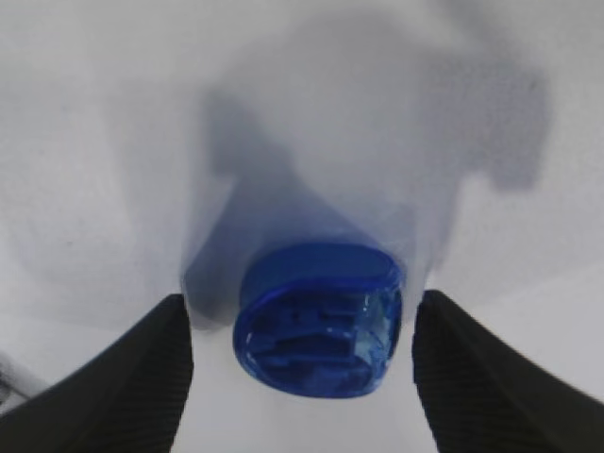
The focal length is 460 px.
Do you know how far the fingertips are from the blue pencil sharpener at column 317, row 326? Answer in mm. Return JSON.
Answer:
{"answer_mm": 14}
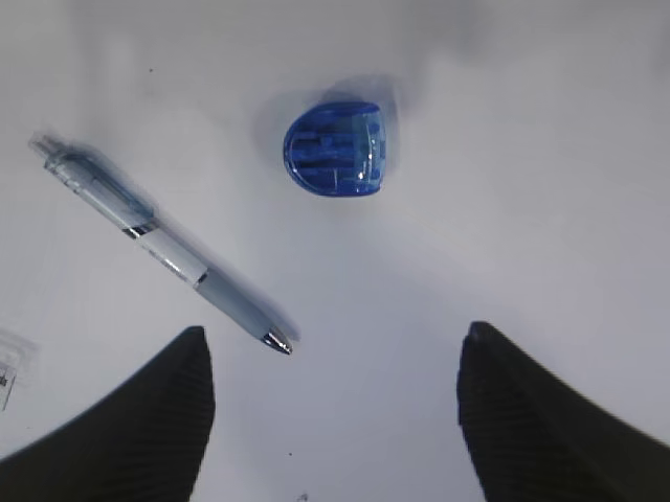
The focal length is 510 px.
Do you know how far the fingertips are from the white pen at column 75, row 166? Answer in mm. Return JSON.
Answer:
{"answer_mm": 163}
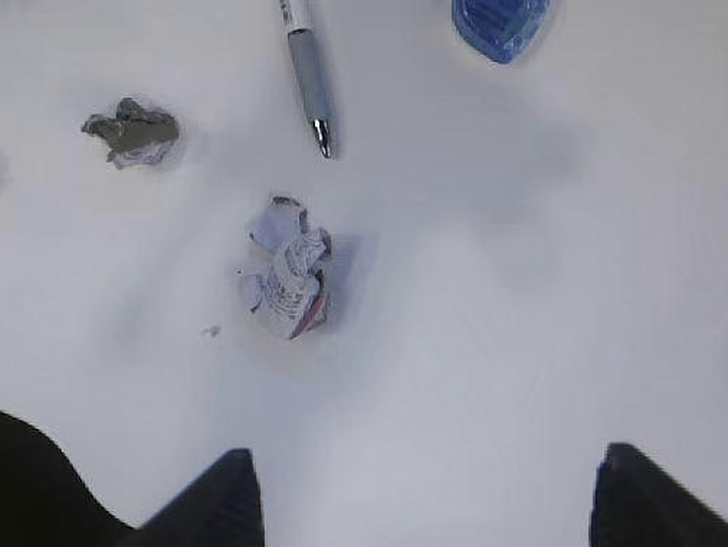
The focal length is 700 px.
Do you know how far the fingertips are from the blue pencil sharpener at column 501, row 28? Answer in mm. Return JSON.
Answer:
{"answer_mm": 251}
